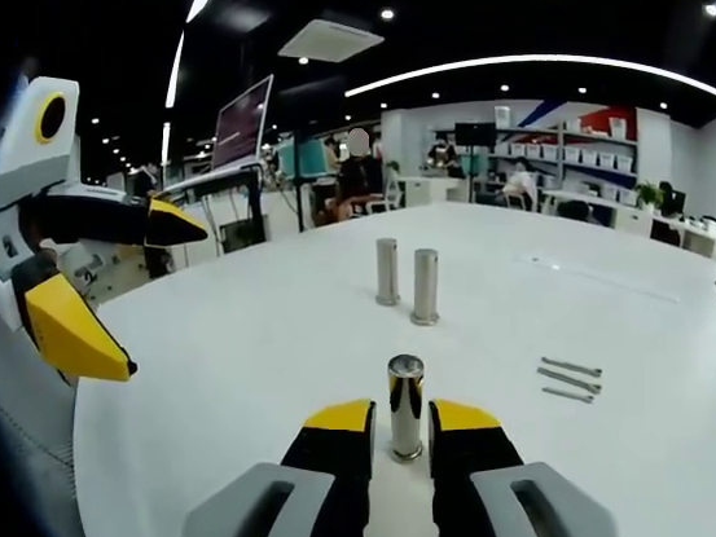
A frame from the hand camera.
From the look of it, the point at x=317, y=155 is 68 inches from the camera.
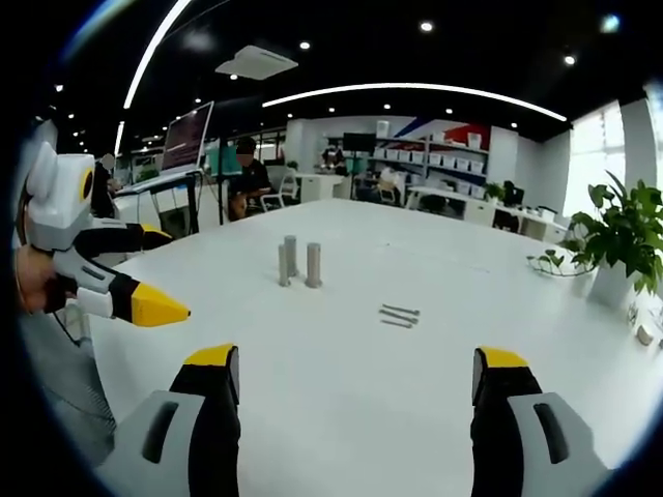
From the look of it, the point at x=456, y=213 is 144 inches from the camera.
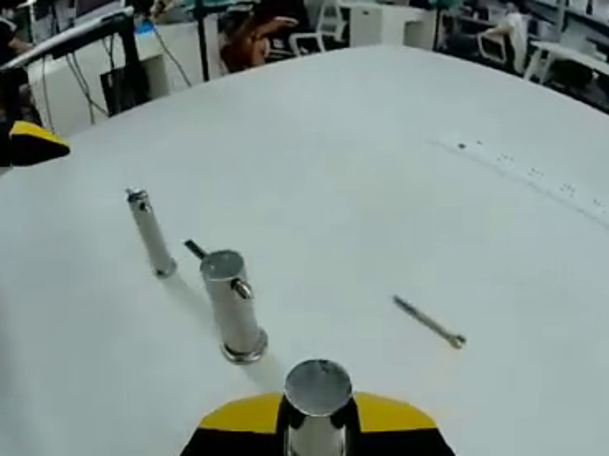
From the look of it, the point at x=565, y=441 is 5 inches from the camera.
